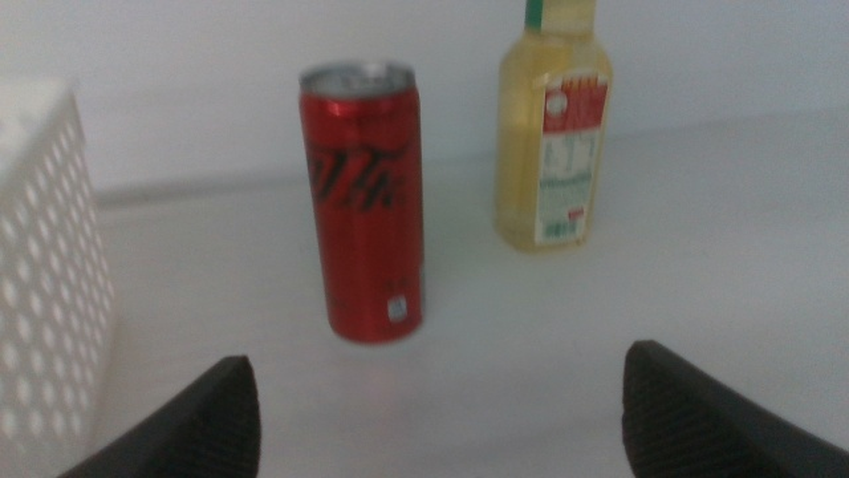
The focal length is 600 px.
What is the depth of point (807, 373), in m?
0.33
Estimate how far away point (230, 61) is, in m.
0.49
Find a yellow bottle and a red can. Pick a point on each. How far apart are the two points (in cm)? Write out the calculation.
Yellow bottle: at (553, 133), depth ≈ 37.4 cm
Red can: at (361, 199), depth ≈ 28.4 cm
Offset across the image ≈ 12.0 cm
Depth offset = 37.4 − 28.4 = 9.0 cm
Straight-line distance = √(offset across the image² + depth offset²) = √(12.0² + 9.0²) = 15.0 cm
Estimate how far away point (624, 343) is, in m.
0.35
